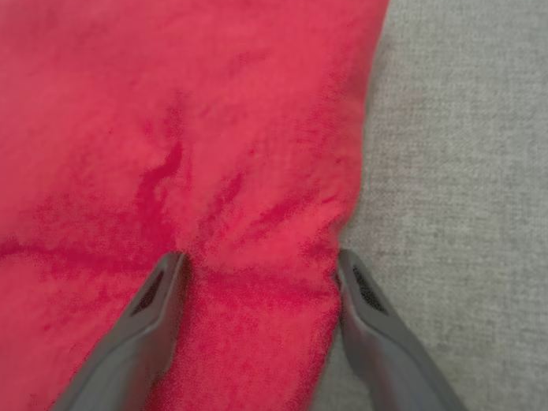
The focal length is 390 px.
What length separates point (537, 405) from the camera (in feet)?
0.232

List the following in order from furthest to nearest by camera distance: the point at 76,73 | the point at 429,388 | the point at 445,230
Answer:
the point at 76,73
the point at 445,230
the point at 429,388

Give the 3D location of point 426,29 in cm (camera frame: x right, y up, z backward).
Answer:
(4.8, 5.5, -12.3)

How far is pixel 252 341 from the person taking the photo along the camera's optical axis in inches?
3.28

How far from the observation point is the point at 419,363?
68 millimetres

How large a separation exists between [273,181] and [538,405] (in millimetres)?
68

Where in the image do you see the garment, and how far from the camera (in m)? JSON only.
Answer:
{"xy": [83, 174], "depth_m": 0.098}

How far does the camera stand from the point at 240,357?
82mm

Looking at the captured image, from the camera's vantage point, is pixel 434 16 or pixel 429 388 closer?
pixel 429 388

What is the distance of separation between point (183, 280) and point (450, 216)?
0.212ft

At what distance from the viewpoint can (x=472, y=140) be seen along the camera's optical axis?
0.099 meters

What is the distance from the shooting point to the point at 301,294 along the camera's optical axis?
0.087 m

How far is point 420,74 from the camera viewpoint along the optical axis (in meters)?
0.114

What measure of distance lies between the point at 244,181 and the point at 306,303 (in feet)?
0.101

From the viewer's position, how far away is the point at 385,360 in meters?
0.070

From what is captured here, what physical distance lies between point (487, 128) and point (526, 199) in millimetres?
21

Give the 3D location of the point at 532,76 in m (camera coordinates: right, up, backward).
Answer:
(0.070, 0.035, -0.106)

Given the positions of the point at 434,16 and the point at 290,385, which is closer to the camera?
the point at 290,385
